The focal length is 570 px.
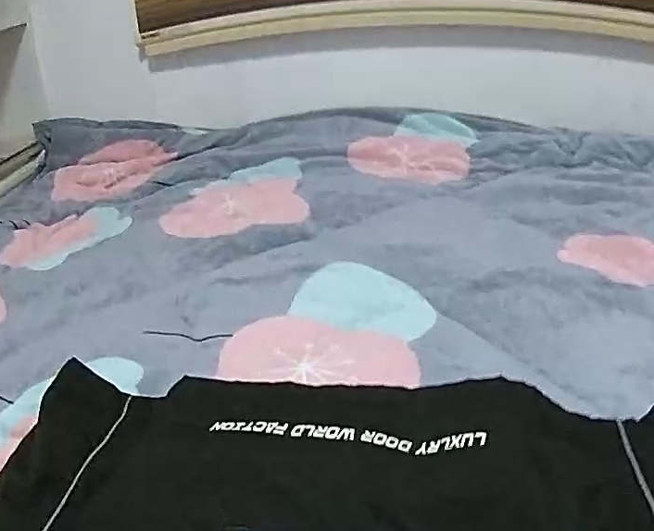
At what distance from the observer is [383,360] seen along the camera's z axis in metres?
0.515

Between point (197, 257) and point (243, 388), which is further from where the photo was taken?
point (197, 257)

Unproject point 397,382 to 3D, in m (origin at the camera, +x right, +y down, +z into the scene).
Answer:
(0.061, 0.102, 0.485)

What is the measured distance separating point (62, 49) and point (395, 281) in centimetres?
100.0

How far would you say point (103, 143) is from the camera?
1177 mm

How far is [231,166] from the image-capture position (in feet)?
3.319

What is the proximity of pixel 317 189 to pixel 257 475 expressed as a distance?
631mm

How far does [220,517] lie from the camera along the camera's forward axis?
271 millimetres

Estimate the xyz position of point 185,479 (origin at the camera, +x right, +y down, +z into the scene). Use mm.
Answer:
(-83, 116, 299)

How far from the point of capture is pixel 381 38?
102.4 centimetres

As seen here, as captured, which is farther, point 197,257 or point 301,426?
point 197,257

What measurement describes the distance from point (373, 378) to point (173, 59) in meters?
0.905

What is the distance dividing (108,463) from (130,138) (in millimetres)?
974

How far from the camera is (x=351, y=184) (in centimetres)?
88.1

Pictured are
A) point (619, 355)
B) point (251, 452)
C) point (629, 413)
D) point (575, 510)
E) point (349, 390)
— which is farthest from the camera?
point (619, 355)

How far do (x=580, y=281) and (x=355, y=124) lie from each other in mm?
587

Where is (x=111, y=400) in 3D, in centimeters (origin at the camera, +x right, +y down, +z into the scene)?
(-16.5, 9.3, 40.1)

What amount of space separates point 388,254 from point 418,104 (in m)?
0.500

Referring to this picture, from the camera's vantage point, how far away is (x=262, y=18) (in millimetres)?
1017

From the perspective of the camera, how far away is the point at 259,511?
0.271 m

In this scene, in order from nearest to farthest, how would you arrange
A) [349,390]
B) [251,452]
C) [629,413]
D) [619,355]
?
[251,452], [349,390], [629,413], [619,355]

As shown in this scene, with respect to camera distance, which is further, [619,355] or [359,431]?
[619,355]

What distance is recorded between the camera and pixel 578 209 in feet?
2.496
